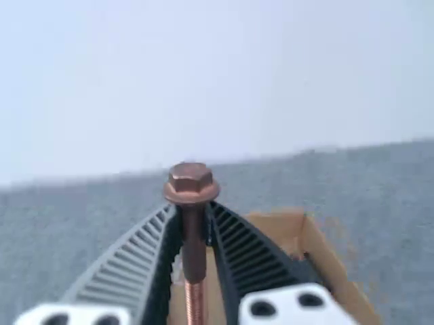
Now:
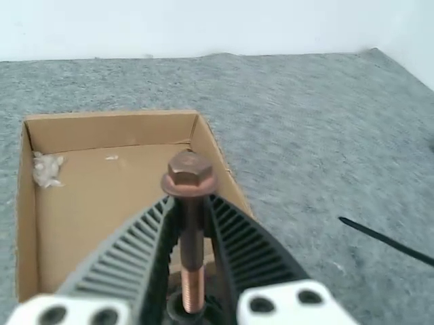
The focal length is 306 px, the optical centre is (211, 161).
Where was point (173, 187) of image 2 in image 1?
moved
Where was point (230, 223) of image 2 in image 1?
on the gripper
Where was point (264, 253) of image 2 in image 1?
on the gripper
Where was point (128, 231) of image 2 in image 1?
on the gripper
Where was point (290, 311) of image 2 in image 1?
on the gripper
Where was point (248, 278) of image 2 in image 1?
on the gripper
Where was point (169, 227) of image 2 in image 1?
on the gripper
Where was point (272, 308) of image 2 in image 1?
on the gripper
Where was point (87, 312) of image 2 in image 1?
on the gripper
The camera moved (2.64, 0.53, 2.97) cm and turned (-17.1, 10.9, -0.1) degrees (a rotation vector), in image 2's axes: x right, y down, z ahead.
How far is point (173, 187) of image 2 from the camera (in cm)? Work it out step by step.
Same point in image 1: it moved, so can't triangulate
Depth by eye ~ 11.0 cm
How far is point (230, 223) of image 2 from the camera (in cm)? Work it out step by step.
Same point in image 1: it moves with the camera, so can't triangulate
Depth by eye ~ 10.1 cm
